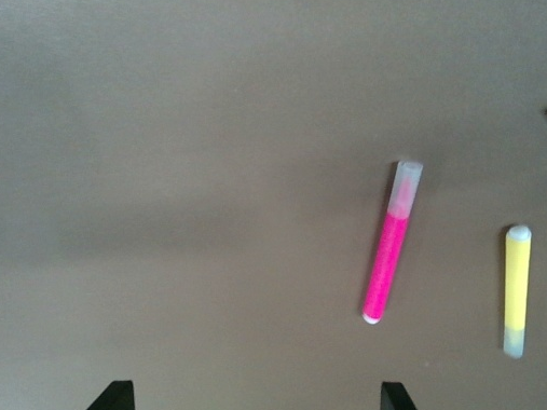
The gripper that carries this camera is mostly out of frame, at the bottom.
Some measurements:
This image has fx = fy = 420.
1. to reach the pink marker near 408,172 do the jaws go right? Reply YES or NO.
YES
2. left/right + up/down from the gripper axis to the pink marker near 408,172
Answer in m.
0.090 right; 0.102 up
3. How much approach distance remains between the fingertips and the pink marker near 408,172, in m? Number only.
0.113
